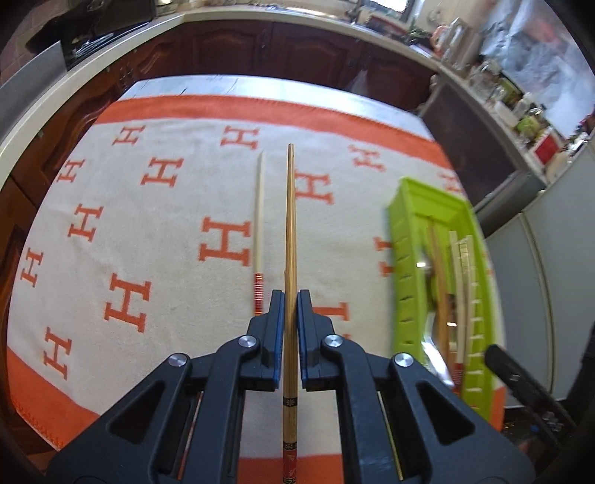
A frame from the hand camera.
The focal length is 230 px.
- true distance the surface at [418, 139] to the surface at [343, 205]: 27.0 centimetres
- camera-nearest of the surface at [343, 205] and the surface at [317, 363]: The surface at [317, 363]
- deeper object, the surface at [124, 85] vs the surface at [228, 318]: The surface at [124, 85]
